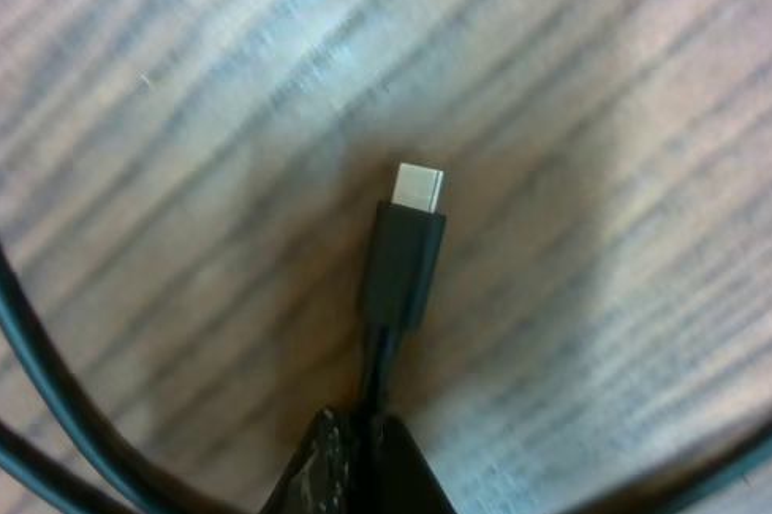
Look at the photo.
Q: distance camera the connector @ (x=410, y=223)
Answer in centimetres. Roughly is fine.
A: 8 centimetres.
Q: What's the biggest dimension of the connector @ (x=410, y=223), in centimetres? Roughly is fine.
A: 3 centimetres.
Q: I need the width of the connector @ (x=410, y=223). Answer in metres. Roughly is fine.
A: 0.01 metres.
